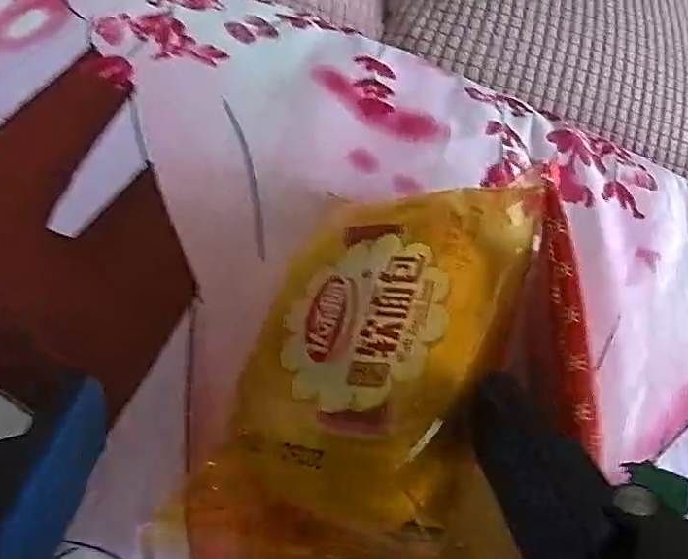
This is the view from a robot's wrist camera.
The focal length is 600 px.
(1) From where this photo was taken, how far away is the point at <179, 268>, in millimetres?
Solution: approx. 153 mm
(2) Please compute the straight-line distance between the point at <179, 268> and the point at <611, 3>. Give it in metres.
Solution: approx. 0.300 m
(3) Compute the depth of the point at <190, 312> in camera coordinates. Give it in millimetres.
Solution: approx. 149 mm
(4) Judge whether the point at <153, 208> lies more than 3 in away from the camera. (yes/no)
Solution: yes
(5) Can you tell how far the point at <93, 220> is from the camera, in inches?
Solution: approx. 6.0 in
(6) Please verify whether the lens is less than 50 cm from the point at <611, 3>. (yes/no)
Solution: yes
